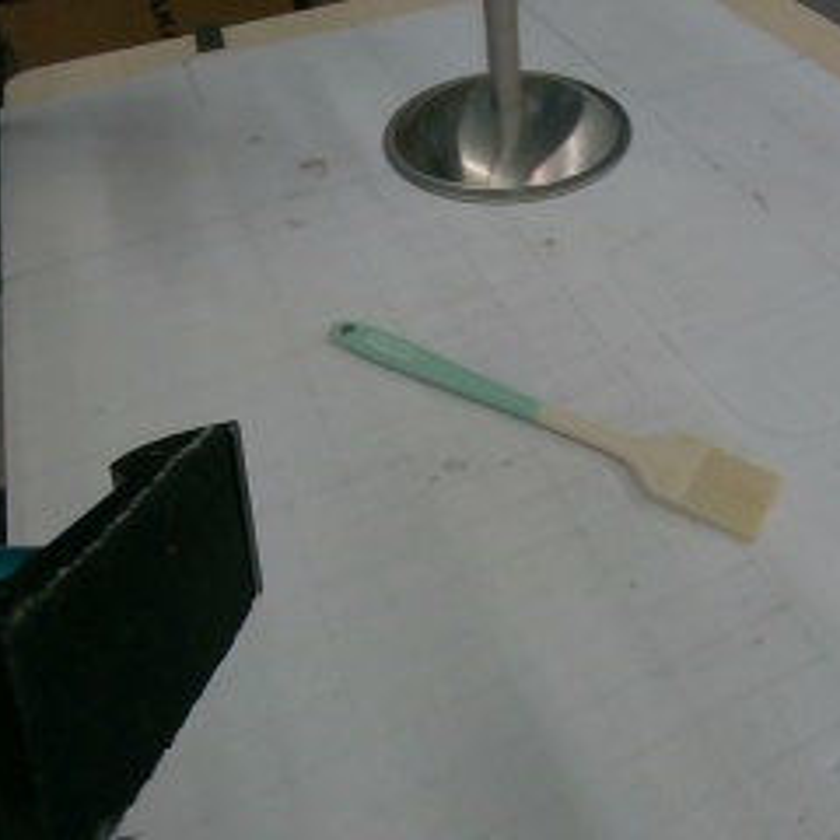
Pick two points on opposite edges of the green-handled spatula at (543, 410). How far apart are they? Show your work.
Real size ≈ 19.6 cm
Opposite edges: (347, 323), (766, 509)
Size in the image = √((766 - 347)² + (509 - 323)²) = 458 px
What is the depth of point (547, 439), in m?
0.306
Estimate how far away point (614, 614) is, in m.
0.256
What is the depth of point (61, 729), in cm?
5.6
